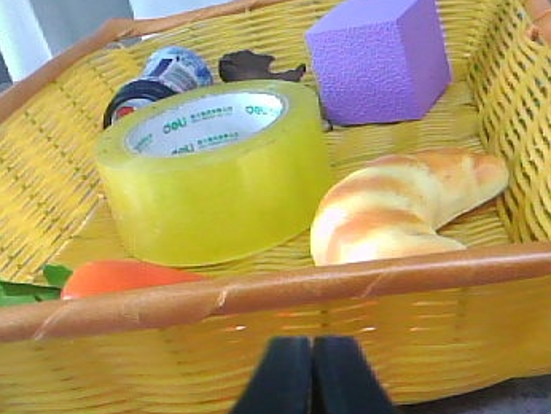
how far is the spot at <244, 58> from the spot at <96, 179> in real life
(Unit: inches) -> 5.0 in
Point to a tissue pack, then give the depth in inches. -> no tissue pack in this image
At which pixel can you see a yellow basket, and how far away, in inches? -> <285, 293>, 7.6 in
